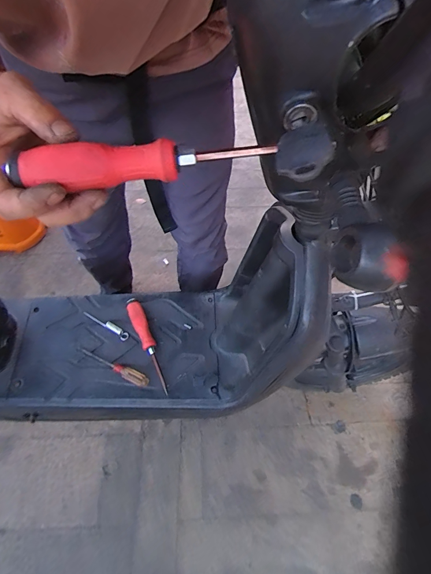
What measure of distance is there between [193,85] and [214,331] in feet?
1.444

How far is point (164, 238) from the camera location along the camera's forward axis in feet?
3.844

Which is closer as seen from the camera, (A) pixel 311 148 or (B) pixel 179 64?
(A) pixel 311 148

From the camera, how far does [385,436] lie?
0.867 meters

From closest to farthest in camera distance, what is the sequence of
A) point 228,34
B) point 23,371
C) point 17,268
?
point 228,34
point 23,371
point 17,268

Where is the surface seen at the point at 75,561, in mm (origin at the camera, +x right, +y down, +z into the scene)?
(-272, 535, 654)

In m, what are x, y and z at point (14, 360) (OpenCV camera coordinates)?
(-0.381, 0.140, 0.638)

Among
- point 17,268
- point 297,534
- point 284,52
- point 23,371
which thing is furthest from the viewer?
point 17,268

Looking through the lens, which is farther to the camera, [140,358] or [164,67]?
[140,358]

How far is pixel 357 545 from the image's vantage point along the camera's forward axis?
73.9 centimetres

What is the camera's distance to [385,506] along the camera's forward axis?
78.9 cm

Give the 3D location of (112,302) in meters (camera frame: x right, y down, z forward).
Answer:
(-0.218, 0.034, 0.711)

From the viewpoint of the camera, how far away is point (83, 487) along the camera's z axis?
0.764 meters

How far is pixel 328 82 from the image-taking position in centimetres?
18.4

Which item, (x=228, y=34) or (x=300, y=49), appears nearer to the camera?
(x=300, y=49)

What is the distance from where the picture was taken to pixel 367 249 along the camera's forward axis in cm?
23.2

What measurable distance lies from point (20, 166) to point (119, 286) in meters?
0.726

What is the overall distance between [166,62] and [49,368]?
1.800 ft

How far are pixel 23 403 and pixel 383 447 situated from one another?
831 millimetres

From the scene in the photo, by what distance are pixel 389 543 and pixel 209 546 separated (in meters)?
0.399

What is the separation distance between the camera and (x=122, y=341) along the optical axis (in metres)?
0.668

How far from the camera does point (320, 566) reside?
732mm

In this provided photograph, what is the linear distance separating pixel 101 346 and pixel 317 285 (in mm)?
446
